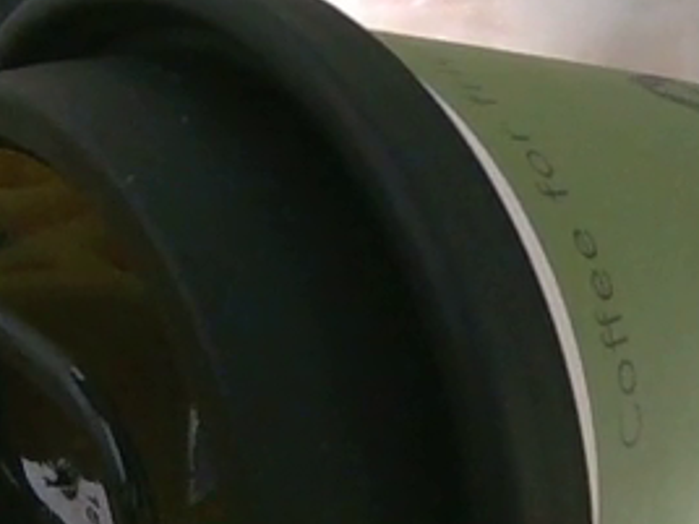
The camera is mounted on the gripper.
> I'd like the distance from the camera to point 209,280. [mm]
67
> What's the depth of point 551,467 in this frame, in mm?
66
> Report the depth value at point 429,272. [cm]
6.7
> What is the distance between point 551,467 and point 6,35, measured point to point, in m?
0.070
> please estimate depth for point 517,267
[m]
0.070
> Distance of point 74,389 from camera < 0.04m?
no
